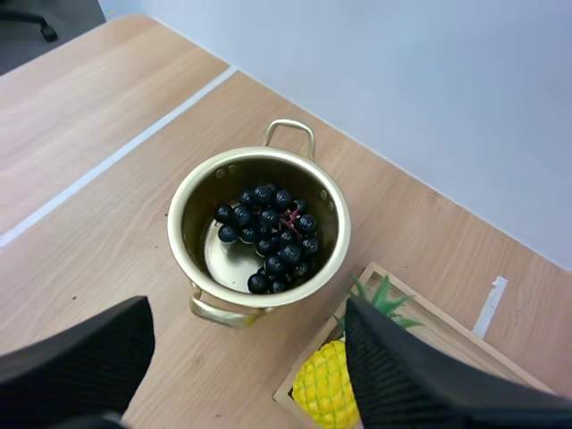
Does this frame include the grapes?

yes

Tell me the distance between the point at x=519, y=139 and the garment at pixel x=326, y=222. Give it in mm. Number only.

garment not visible

